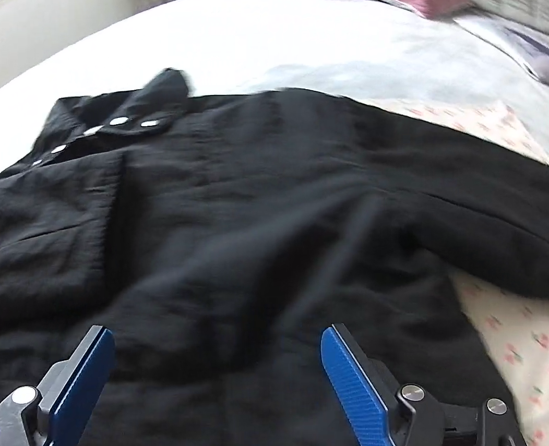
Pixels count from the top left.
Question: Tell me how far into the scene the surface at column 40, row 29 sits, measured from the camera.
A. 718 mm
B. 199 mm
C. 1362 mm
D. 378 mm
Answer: C

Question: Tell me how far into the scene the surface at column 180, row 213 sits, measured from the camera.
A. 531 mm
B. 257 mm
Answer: B

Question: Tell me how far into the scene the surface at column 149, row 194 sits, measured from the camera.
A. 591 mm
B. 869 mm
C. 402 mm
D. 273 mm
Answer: D

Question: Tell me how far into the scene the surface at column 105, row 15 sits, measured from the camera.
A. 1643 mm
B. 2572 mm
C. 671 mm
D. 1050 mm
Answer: A

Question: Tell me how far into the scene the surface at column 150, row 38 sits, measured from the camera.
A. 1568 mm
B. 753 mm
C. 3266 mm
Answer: B

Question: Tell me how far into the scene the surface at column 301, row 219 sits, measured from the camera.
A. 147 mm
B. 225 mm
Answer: B

